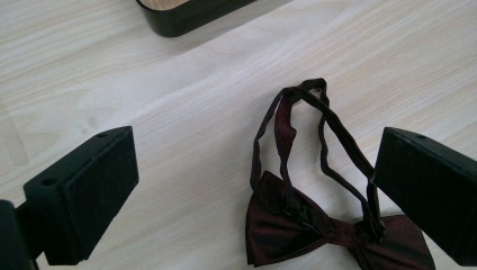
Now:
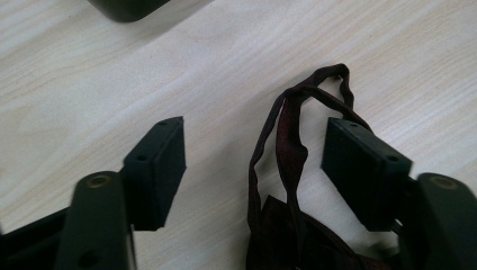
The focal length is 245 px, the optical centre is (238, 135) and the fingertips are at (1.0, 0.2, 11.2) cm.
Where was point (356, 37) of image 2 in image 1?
[332, 63]
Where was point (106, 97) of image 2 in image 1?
[147, 88]
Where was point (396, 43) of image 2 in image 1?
[360, 70]
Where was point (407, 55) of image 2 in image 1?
[368, 79]
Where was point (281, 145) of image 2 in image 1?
[278, 125]
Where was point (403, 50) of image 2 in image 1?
[365, 75]
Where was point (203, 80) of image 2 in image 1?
[221, 82]
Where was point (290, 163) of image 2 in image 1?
[284, 139]
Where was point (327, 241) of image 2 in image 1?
[308, 205]
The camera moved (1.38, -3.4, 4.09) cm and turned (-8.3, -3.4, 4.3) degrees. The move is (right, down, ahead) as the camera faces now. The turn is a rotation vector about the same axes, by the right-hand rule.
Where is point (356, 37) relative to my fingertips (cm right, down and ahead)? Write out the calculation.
In image 1: (332, 63)
Lens distortion: small
With the camera's turn undone = (332, 63) rotated by (8.3, 3.4, -4.3) degrees = (348, 12)
Disparity in y = 12 - 37 = -25 px
Pixels from centre = 12 - 135 = -123 px
Depth = (focal length · move down - pixels from centre · move ahead) / disparity = (245 · (-3.4) - (-123) · 4.09) / (-25) = (-833 - (-503.07)) / (-25) = -329.93 / (-25) = 13.2 cm
Right of the camera = (x - centre x) · depth / focal length = (356 - 238) · 13.2 / 245 = 6.4 cm
Down from the camera = (y - centre y) · depth / focal length = (37 - 135) · 13.2 / 245 = -5.3 cm
Offset = (right, down, depth) - fingertips = (6.4, -5.3, 13.2) - (1.0, 0.2, 11.2) = (5.4, -5.5, 2.0) cm
Between the fingers? no
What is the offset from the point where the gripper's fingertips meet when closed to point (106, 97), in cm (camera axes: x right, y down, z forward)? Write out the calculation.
In image 1: (147, 88)
Lens distortion: small
With the camera's turn undone = (147, 88) rotated by (8.3, 3.4, -4.3) degrees = (156, 58)
Disparity in x = 156 - 106 = 50 px
Pixels from centre = 156 - 238 = -82 px
Depth = (focal length · move right - pixels from centre · move ahead) / disparity = (245 · 1.38 - (-82) · 4.09) / 50 = (338.1 - (-335.38)) / 50 = 673.48 / 50 = 13.5 cm
Right of the camera = (x - centre x) · depth / focal length = (106 - 238) · 13.5 / 245 = -7.3 cm
Down from the camera = (y - centre y) · depth / focal length = (97 - 135) · 13.5 / 245 = -2.1 cm
Offset = (right, down, depth) - fingertips = (-7.3, -2.1, 13.5) - (1.0, 0.2, 11.2) = (-8.3, -2.3, 2.3) cm
Between the fingers? no
